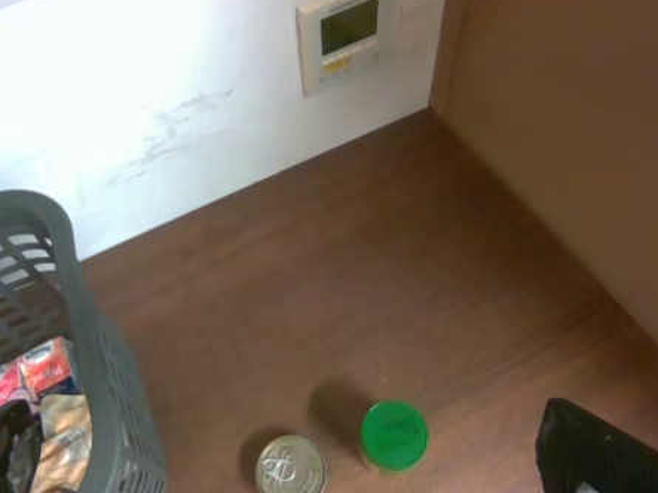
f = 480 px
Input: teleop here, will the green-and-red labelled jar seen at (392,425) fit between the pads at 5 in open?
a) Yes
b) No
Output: a
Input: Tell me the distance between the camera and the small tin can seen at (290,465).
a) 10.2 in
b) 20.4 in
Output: b
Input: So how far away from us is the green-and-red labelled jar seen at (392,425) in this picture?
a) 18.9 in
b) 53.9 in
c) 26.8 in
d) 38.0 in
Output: a
